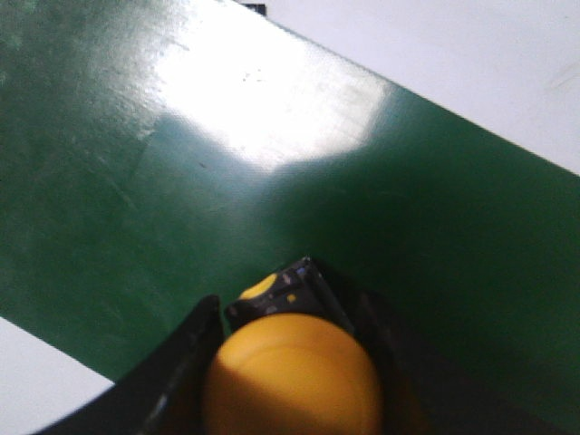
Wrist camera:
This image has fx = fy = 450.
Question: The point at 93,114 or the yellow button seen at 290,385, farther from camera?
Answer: The point at 93,114

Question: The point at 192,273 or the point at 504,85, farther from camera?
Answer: The point at 504,85

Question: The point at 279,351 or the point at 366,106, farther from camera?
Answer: The point at 366,106

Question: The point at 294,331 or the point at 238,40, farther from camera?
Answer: The point at 238,40

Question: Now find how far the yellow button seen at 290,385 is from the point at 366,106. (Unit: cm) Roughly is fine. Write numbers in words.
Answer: Eleven centimetres

